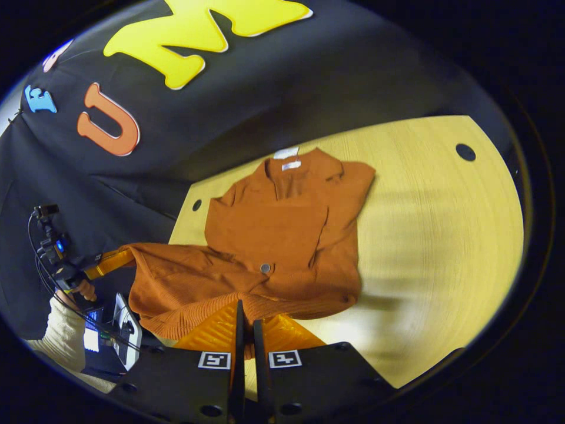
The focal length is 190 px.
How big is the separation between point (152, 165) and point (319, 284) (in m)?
0.692

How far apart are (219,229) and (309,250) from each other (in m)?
0.258

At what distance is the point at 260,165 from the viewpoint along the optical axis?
0.543 meters

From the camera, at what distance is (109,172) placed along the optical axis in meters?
0.546

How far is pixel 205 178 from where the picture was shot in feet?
2.367

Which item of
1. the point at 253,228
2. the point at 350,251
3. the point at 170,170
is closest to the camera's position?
the point at 350,251

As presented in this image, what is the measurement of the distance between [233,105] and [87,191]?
884 millimetres

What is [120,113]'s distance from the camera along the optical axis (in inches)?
12.24

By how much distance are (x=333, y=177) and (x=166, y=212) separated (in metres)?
0.854

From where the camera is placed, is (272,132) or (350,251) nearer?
(350,251)

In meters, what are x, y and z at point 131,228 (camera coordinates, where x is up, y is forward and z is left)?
(-0.099, 0.766, 0.796)

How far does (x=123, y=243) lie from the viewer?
2.505ft

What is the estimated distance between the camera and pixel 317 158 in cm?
44.3

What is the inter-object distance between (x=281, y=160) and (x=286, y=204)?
182 mm

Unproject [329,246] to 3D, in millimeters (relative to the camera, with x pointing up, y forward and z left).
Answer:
(-69, 329, -86)

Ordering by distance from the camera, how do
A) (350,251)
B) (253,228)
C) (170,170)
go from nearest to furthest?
(350,251) → (253,228) → (170,170)

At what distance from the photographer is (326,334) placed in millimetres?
249

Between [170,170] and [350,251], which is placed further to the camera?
[170,170]

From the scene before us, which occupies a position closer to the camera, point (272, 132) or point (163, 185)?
point (272, 132)

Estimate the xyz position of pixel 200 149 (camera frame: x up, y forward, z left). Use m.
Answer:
(0.222, 0.508, 0.242)

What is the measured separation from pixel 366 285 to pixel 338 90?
0.418 meters

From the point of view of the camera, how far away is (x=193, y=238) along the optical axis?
0.581 metres

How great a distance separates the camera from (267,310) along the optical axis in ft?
0.375
